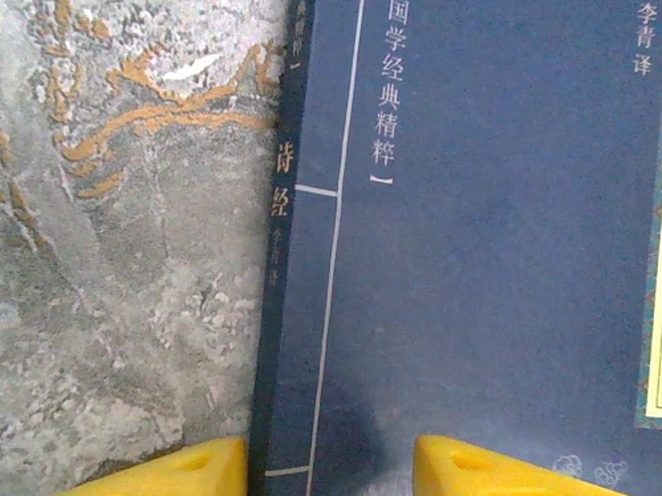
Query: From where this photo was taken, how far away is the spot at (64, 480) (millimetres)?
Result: Depth: 79 millimetres.
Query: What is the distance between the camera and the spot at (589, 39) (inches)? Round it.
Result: Approximately 4 inches.
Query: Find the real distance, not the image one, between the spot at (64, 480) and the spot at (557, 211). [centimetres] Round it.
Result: Best guess: 10 centimetres.
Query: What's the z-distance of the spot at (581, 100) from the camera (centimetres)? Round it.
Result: Roughly 11 centimetres.
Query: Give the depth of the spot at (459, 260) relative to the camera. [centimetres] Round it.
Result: Estimated at 10 centimetres.
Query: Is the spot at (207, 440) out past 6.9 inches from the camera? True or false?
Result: false
